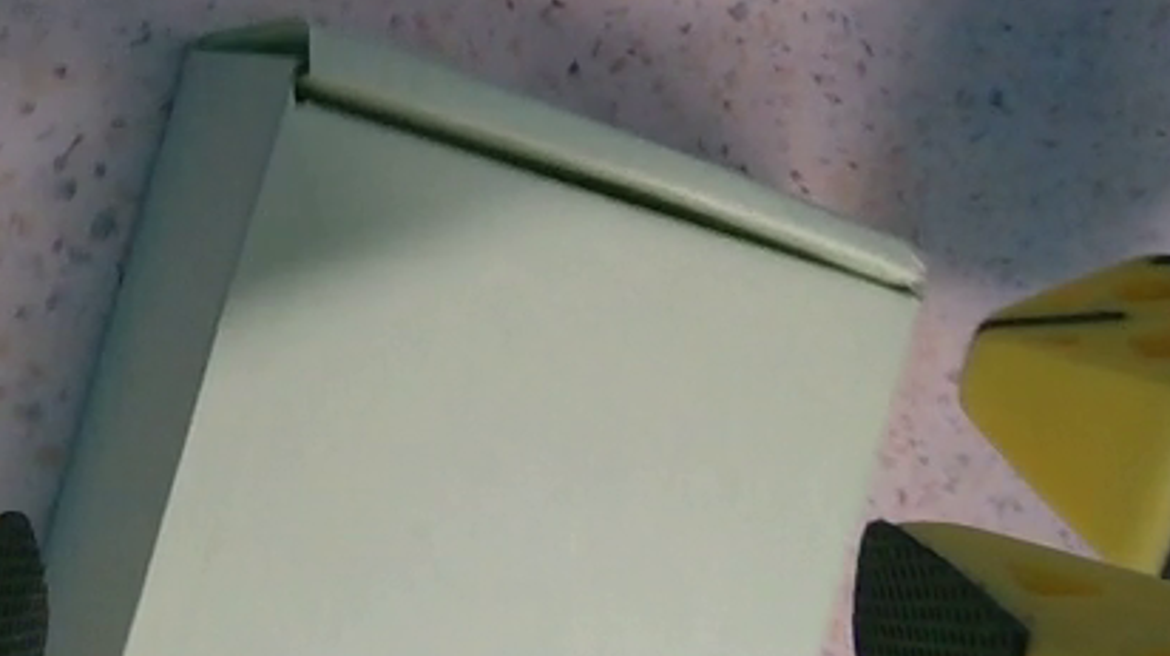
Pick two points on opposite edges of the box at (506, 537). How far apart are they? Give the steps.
Real span ≈ 10.9 cm
Opposite edges: (83, 417), (821, 627)
Span in pixels = √((821 - 83)² + (627 - 417)²) = 767 px
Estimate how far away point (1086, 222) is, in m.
0.243
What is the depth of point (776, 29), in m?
0.196
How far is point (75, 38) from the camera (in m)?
0.142
